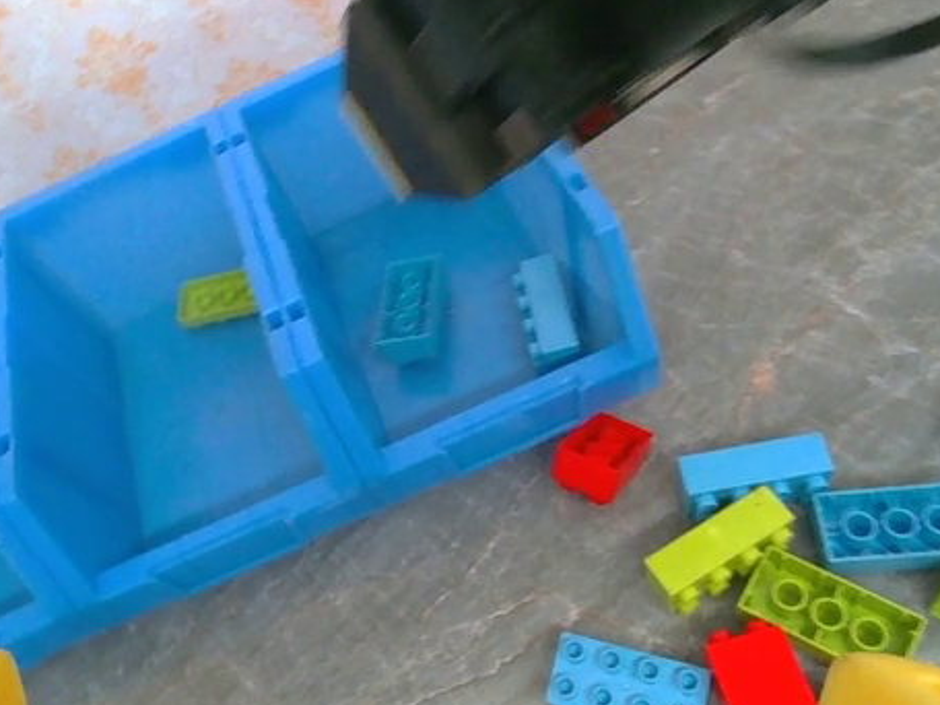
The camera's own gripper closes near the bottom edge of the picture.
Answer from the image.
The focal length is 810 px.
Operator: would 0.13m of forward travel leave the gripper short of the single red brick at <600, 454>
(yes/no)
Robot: yes
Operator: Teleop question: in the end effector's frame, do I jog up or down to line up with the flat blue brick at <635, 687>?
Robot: down
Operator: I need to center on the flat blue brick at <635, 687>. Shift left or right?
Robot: right
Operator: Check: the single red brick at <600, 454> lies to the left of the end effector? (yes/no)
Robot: no
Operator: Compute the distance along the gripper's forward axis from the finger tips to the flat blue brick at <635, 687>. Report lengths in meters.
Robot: 0.184
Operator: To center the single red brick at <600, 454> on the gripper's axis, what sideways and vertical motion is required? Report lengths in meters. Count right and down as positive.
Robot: 0.088, 0.129
